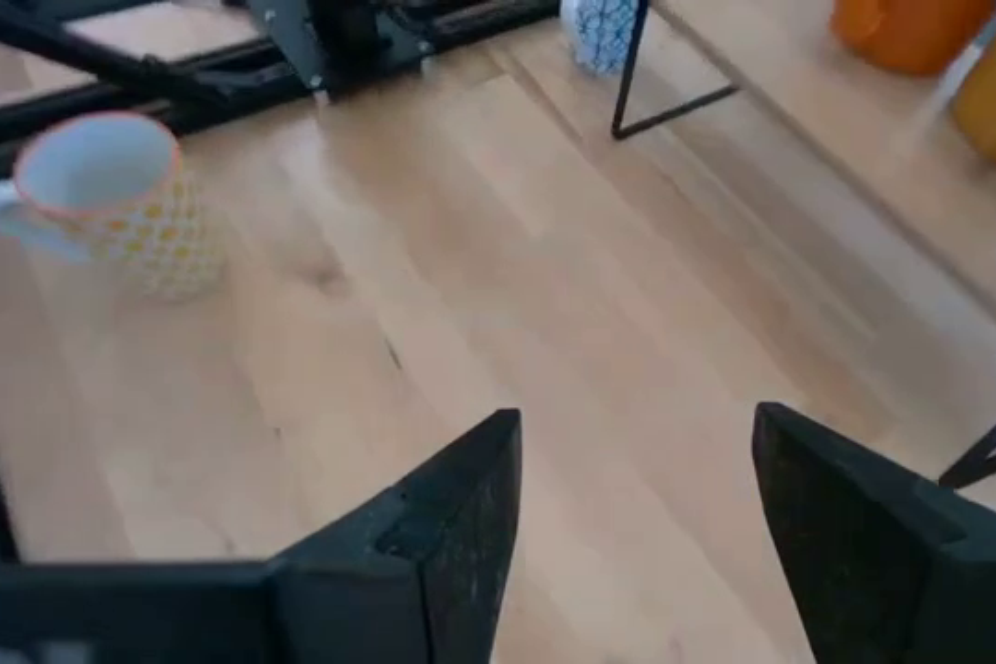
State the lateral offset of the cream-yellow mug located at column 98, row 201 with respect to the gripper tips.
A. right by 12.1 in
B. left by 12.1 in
B
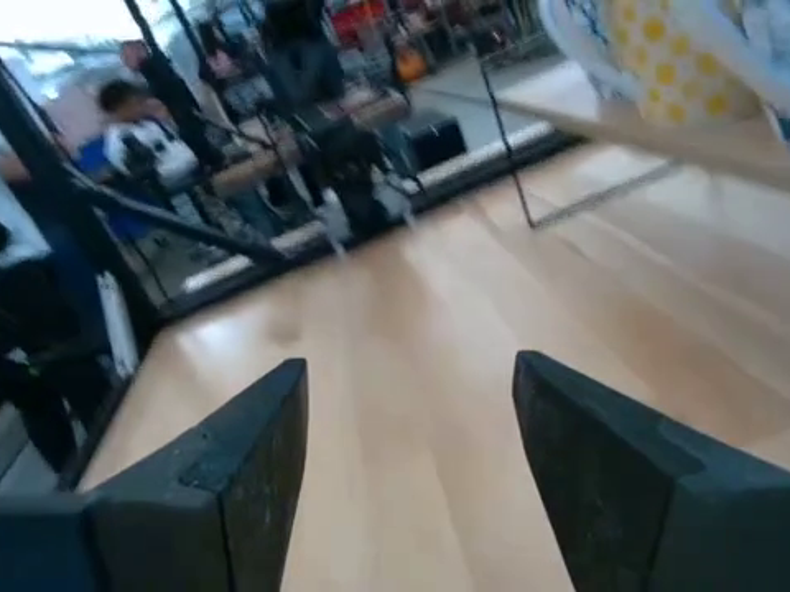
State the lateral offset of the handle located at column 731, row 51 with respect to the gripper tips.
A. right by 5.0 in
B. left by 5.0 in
A
